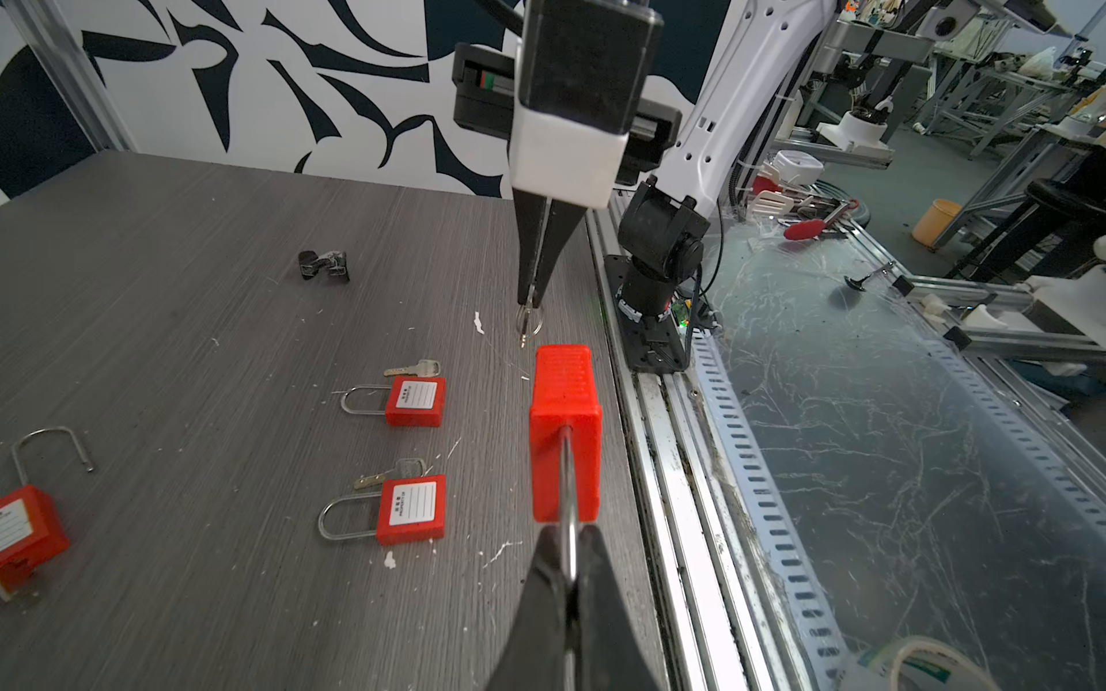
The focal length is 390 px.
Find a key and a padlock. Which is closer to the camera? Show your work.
Key: at (428, 368), depth ≈ 39.0 cm
Padlock: at (412, 497), depth ≈ 28.6 cm
Comparison: 28.6 < 39.0
Closer: padlock
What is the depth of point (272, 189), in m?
0.557
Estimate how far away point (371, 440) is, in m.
0.332
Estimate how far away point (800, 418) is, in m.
0.420
